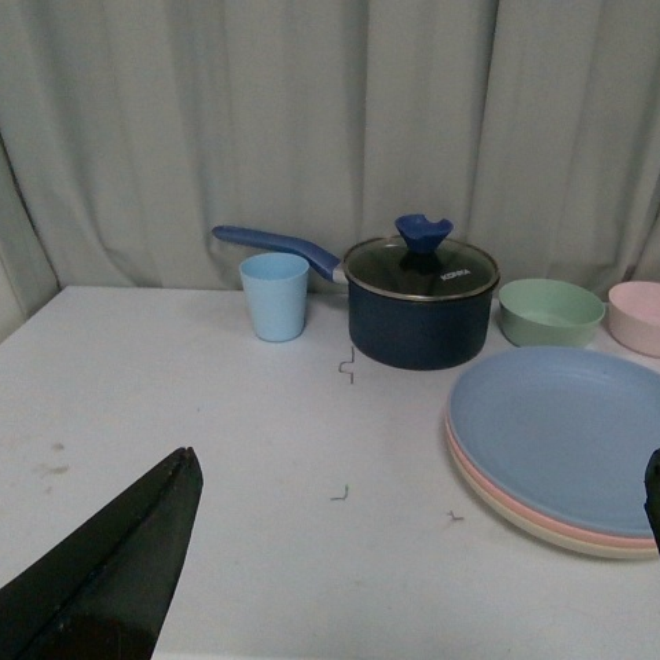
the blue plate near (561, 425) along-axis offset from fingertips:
12.1in
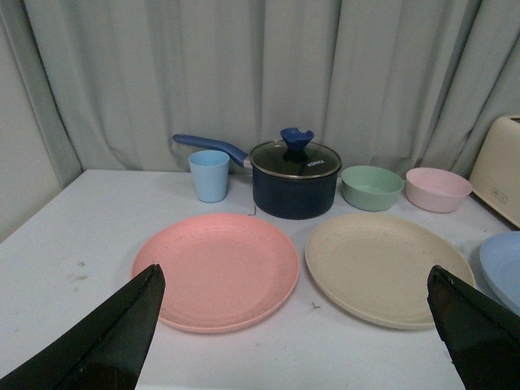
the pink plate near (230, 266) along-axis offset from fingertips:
11.1in
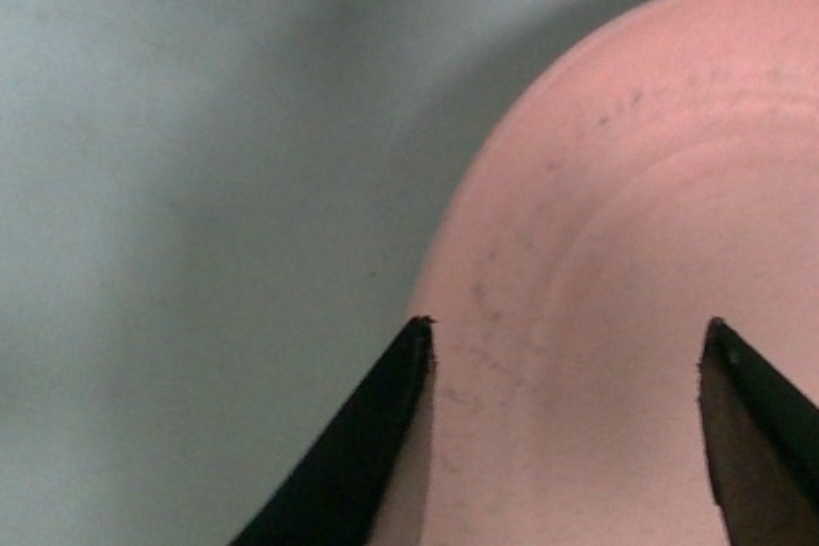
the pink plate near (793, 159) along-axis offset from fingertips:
4.1in
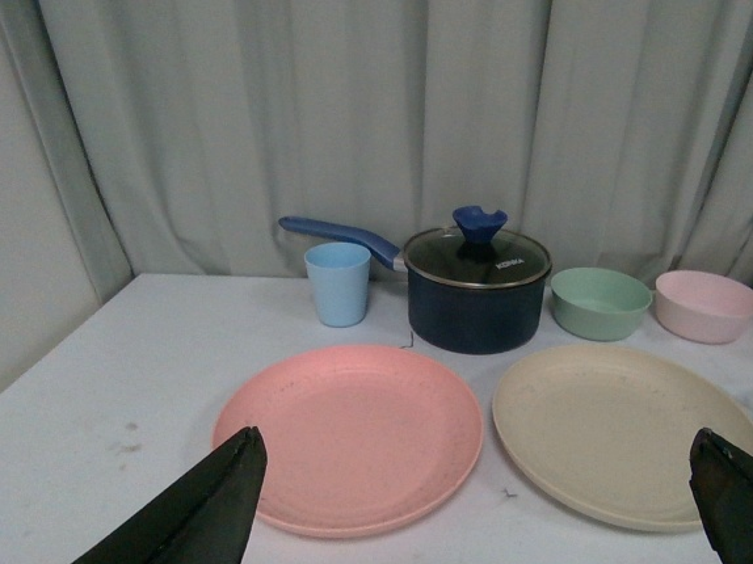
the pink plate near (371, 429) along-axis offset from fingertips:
11.1in
